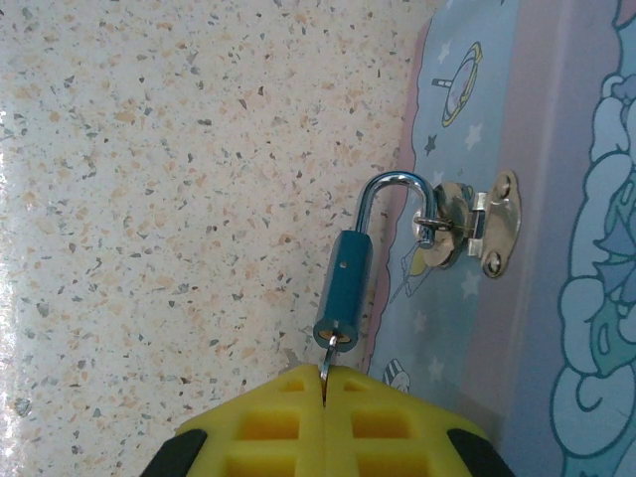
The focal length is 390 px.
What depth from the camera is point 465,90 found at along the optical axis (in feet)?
0.298

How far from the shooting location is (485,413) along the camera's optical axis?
0.067m

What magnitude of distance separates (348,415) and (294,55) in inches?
4.62

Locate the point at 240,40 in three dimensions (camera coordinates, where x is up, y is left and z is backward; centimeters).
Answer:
(6.8, 2.7, -13.1)

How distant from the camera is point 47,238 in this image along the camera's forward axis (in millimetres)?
118

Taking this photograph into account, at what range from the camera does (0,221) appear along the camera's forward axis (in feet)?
0.378

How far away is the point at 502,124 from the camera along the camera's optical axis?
74mm

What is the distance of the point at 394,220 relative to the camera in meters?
0.134

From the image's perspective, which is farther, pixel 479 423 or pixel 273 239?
pixel 273 239

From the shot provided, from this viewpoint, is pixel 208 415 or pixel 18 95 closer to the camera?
pixel 208 415

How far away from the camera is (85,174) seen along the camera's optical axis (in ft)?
0.395

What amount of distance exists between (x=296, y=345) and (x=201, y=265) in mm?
43

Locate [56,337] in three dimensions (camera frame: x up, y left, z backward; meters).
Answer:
(-0.029, 0.082, -0.119)

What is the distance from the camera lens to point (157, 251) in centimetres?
12.6

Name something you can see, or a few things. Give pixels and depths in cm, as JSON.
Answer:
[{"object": "hasp", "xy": [467, 231], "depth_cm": 7.8}, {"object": "thin silvery key", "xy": [327, 360], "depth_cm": 8.8}, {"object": "pale blue cartoon tin", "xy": [556, 199], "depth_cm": 6.0}, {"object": "padlock", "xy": [344, 286], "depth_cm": 8.4}]

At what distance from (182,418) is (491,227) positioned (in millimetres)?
114
